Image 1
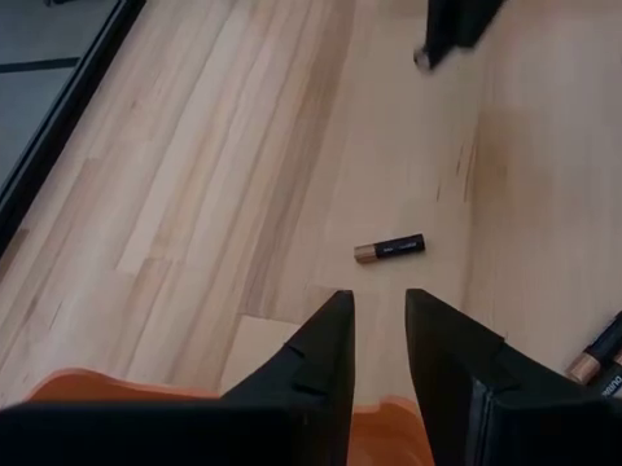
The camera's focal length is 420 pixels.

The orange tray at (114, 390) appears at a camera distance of 214 mm.
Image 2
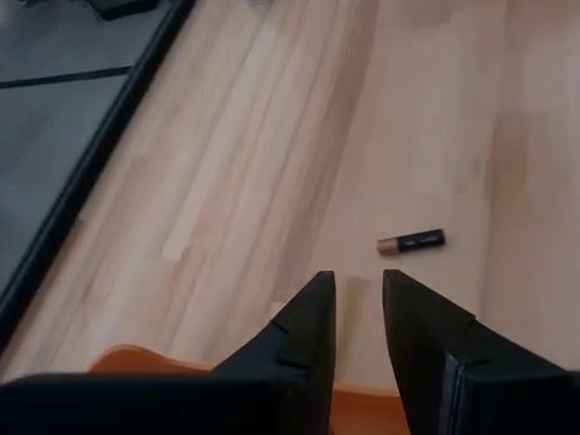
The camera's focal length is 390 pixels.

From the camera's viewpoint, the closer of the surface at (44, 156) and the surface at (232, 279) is the surface at (232, 279).
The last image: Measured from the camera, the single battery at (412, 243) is 246 mm away.
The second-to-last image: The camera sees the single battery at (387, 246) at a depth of 252 mm.
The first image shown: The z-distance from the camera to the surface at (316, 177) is 304 mm.
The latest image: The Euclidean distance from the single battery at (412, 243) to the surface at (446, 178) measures 57 mm.
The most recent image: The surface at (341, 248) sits 274 mm from the camera.
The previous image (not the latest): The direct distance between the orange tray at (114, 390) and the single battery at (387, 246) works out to 166 mm.
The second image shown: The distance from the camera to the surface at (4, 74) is 3063 mm.
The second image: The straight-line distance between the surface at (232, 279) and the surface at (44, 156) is 2367 mm.
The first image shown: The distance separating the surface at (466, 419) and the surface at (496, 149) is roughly 237 mm.
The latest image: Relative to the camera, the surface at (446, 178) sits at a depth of 265 mm.
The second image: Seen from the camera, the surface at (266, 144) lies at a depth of 354 mm.
